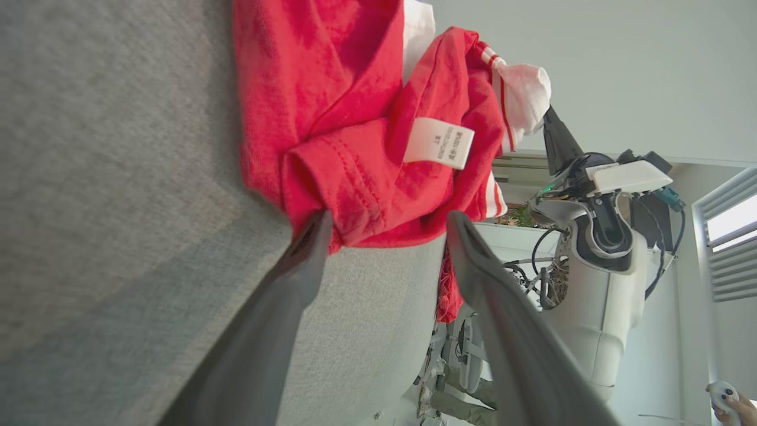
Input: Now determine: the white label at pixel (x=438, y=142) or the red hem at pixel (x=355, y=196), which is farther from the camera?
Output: The white label.
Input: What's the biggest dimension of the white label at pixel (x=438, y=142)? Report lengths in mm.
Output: 27 mm.
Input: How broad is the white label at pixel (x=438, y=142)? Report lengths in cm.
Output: 1.9 cm.
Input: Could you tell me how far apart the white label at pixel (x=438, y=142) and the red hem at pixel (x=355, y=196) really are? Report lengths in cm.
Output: 4.9 cm.
